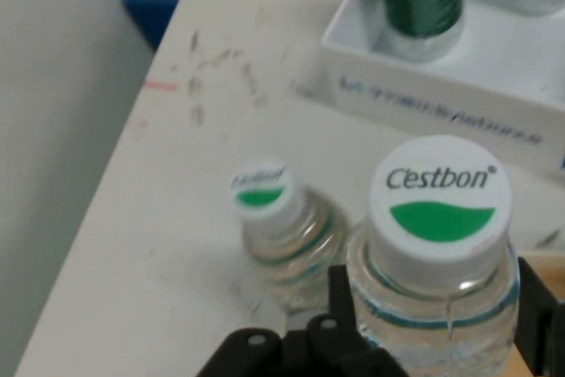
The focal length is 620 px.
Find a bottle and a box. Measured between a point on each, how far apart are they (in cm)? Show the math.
Bottle: at (423, 4), depth ≈ 43.8 cm
Box: at (554, 90), depth ≈ 47.2 cm
Gap in the image plane ≈ 11.6 cm
Depth gap = 47.2 − 43.8 = 3.4 cm
Total distance = √(gap in the image plane² + depth gap²) = √(11.6² + 3.4²) = 12.1 cm
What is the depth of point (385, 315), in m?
0.166
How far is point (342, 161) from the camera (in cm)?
48.5
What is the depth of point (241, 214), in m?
0.269
